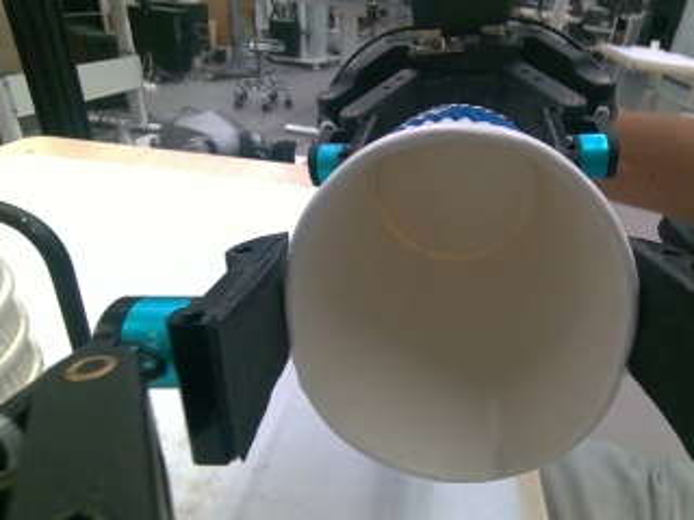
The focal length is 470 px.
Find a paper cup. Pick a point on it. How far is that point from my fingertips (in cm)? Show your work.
Where the fingertips would meet: pixel (448, 290), depth ≈ 11.4 cm
Paper cup: pixel (463, 276), depth ≈ 14.7 cm
Forward = object depth - fingertip depth = 14.7 - 11.4 = 3.3 cm
Right of the fingertips ≈ 0.8 cm
Down from the fingertips ≈ -0.2 cm
Straight-line distance = √(forward² + right² + down²) = √(3.3² + 0.8² + (-0.2)²) = 3.4 cm
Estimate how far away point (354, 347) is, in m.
0.11
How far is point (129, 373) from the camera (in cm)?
6.4
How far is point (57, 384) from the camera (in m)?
0.06
